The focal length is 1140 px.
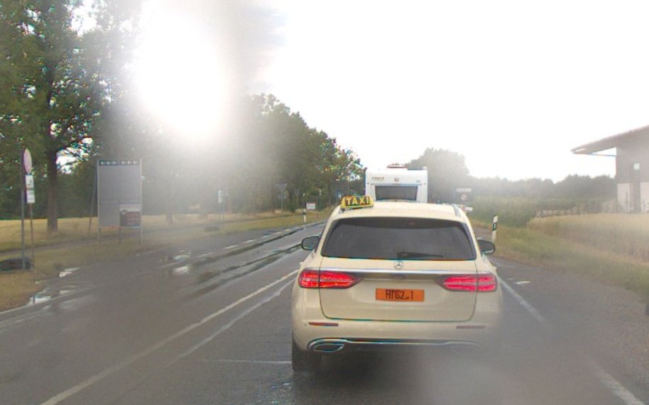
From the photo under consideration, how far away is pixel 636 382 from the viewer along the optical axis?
31.3 ft

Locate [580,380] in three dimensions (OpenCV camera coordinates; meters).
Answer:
(2.14, 1.43, 9.38)

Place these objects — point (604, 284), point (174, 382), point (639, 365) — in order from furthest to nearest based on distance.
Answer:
1. point (604, 284)
2. point (639, 365)
3. point (174, 382)

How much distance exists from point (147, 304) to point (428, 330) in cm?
985

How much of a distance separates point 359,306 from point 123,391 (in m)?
2.00

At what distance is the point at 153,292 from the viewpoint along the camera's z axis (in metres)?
20.2

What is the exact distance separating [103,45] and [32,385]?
159ft

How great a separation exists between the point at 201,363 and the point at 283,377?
6.40ft

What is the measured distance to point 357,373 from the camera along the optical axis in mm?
8902

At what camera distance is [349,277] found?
8969mm

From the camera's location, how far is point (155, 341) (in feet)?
40.8

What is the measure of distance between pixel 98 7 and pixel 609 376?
53.3 m

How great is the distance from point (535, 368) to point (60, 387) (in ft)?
13.5

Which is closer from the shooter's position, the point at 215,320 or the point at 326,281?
the point at 326,281

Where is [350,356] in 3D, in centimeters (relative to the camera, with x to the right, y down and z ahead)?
(20, 114, 889)

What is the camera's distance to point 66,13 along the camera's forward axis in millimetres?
57296

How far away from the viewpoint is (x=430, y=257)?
894cm

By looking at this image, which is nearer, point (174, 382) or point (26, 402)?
point (26, 402)

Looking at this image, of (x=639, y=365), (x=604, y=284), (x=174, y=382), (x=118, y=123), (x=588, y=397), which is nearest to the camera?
(x=588, y=397)

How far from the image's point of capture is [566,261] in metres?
27.4

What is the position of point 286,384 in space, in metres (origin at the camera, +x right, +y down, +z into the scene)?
(-0.30, 1.37, 9.04)

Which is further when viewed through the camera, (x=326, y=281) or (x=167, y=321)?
(x=167, y=321)

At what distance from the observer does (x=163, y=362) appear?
431 inches
